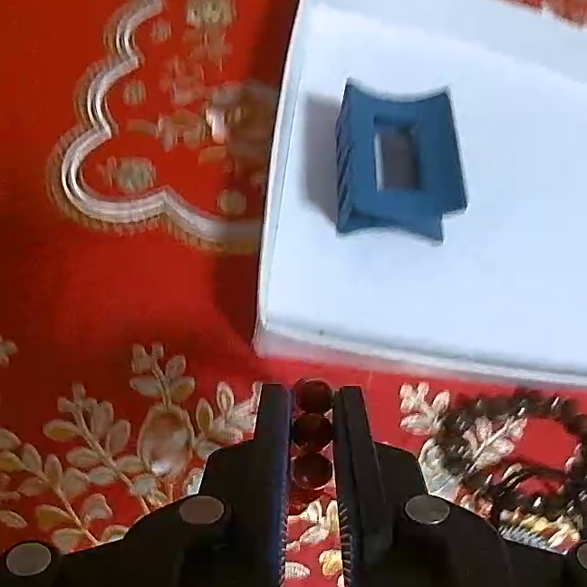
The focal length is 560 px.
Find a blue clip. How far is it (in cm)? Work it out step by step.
Position in the image: (397, 155)
Edges: (337, 157), (461, 169)
Apparent span = √((461 - 337)² + (169 - 157)²) = 125 px
Real span ≈ 5.1 cm
Distance = focal length · real span / apparent span = 560 · 5.1 / 125 = 22.8 cm
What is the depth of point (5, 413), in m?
0.181
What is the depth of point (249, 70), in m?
0.264
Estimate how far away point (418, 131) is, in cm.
23.2
